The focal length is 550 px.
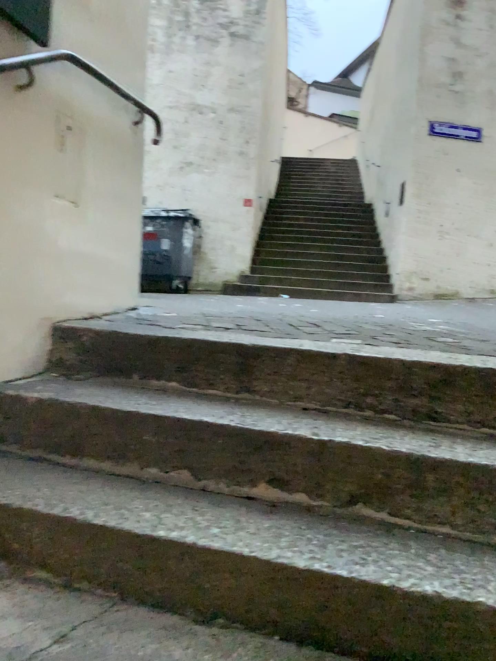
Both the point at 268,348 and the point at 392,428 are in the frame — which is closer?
the point at 392,428

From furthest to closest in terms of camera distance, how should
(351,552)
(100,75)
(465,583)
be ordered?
1. (100,75)
2. (351,552)
3. (465,583)

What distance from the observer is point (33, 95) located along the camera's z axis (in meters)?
1.76

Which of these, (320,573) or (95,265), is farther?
(95,265)

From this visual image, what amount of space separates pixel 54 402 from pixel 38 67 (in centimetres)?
111

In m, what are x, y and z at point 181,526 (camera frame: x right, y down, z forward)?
(-0.14, 0.42, 1.14)

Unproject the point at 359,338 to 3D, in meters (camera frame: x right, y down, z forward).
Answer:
(0.38, 0.05, 1.86)

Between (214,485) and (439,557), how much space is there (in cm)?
53

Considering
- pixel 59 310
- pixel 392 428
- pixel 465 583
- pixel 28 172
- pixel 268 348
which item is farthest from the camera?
pixel 59 310

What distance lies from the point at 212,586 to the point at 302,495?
0.31m

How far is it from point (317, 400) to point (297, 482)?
315 millimetres

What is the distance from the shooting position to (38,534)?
1.16 m

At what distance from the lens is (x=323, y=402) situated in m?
1.55

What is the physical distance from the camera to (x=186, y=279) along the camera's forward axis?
9.06 ft

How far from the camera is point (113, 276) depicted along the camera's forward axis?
2.38 meters

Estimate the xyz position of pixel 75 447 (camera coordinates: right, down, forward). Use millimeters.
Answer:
(-455, 327, 1451)

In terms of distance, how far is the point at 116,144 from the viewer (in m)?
2.37

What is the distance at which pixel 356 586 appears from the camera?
1006mm

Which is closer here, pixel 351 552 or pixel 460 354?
pixel 351 552

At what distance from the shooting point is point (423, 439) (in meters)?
1.32

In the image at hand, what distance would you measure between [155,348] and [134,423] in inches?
13.1

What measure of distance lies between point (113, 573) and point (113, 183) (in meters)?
1.70

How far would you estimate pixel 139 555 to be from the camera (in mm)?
1110
